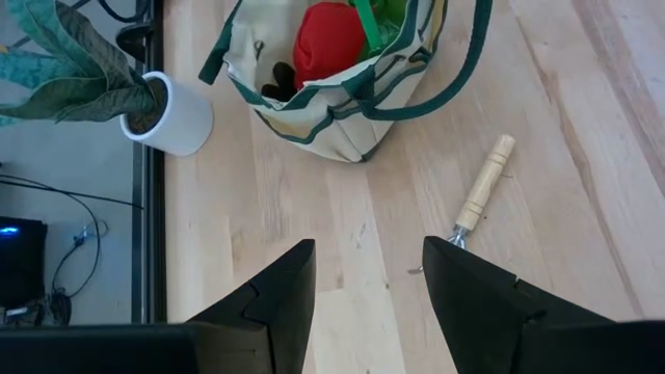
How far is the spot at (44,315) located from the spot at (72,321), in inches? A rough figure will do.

10

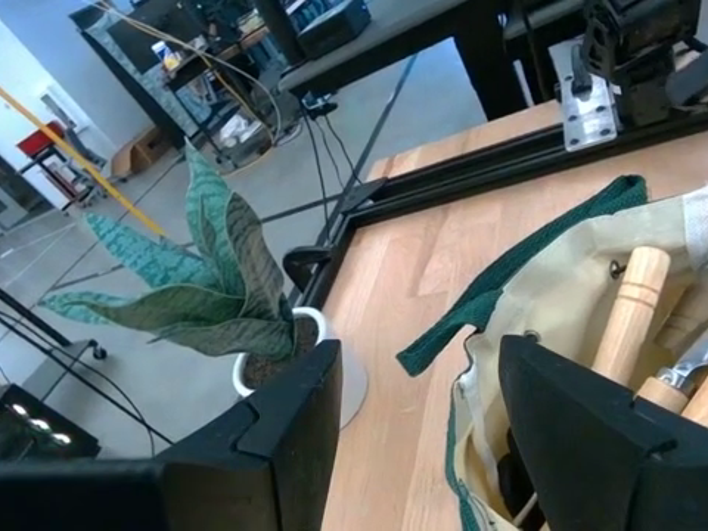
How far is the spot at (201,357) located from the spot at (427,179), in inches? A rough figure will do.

76

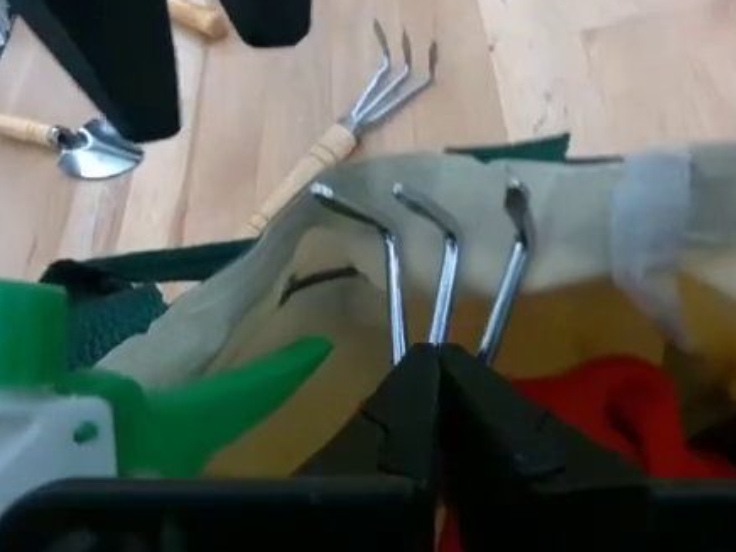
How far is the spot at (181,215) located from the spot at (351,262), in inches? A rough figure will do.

9

